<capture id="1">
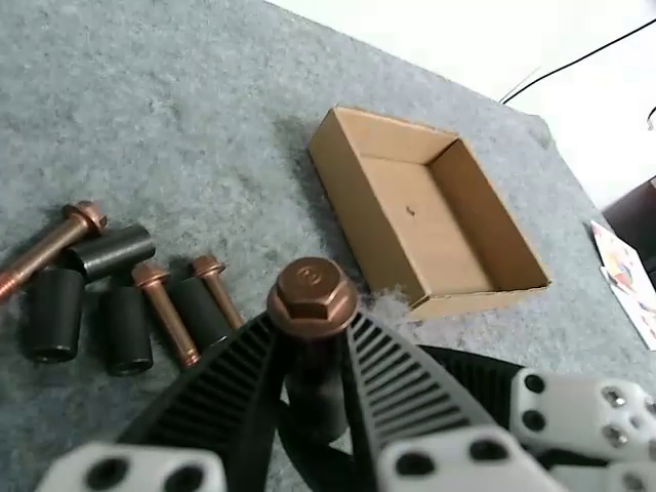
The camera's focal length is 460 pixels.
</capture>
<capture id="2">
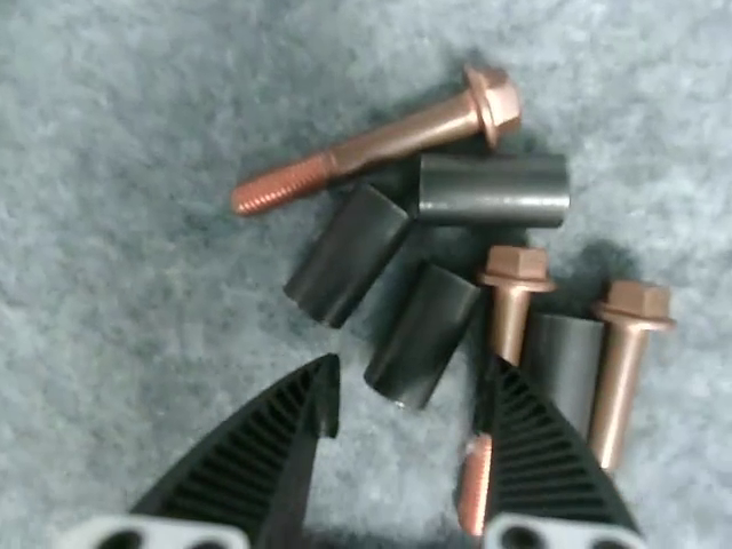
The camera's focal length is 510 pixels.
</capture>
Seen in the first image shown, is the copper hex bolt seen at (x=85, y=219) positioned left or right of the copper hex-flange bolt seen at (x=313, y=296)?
left
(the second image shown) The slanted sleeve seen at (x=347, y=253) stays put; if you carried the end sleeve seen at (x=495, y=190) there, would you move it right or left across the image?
left
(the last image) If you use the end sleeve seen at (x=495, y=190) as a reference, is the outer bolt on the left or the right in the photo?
left
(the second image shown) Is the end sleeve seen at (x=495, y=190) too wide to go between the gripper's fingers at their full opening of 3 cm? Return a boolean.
false
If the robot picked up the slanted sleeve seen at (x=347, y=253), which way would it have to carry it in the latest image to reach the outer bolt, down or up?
up
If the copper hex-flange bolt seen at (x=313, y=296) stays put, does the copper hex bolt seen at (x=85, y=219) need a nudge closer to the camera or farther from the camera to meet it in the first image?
closer
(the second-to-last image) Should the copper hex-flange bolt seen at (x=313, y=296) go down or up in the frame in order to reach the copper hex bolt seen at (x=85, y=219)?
up
